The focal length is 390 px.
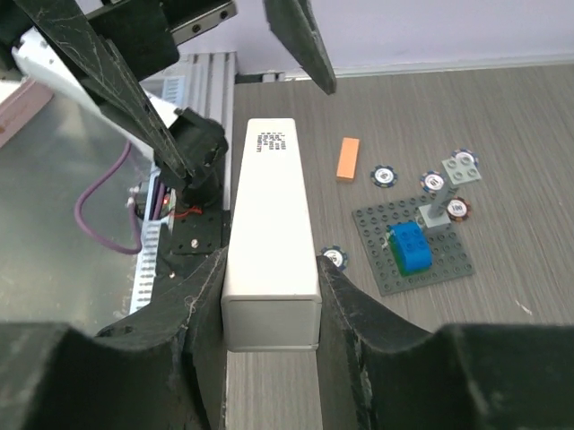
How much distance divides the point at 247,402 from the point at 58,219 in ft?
1.265

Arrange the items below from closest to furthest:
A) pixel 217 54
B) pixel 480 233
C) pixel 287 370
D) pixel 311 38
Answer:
pixel 311 38 → pixel 287 370 → pixel 480 233 → pixel 217 54

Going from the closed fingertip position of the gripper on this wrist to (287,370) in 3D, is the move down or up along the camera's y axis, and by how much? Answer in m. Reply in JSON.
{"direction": "down", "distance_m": 0.169}

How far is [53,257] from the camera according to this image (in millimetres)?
542

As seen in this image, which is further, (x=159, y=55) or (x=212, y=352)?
(x=159, y=55)

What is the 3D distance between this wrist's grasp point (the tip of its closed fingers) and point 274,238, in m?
0.020

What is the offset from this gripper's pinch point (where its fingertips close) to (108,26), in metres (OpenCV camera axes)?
(-0.090, -0.118, 0.054)

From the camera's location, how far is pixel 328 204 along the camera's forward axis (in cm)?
57.0

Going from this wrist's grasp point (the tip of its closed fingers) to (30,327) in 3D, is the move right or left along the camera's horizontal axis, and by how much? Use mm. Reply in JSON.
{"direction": "left", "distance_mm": 17}

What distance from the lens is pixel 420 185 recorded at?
58.1 centimetres

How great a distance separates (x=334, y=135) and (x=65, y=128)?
461 millimetres

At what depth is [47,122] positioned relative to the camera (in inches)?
26.34

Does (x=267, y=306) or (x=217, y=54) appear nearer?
(x=267, y=306)

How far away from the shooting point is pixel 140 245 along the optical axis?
502 mm

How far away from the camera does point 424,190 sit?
22.64 inches

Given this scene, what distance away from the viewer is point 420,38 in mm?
724

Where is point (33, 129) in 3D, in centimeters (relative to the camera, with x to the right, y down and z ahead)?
(-44.1, -14.9, 66.2)

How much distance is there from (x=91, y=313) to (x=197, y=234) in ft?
0.562

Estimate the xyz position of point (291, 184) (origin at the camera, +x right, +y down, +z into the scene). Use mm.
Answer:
(2, -13, 169)

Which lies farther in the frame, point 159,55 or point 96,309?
point 96,309

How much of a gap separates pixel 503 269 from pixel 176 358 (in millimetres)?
544

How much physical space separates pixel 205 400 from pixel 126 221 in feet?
1.714

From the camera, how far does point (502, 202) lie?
56.1 cm

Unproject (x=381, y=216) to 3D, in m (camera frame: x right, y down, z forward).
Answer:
(0.132, 0.002, 0.547)

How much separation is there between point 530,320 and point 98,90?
526 millimetres

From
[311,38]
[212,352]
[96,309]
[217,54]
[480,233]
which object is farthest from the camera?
[217,54]

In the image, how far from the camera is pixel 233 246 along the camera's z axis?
0.127 meters
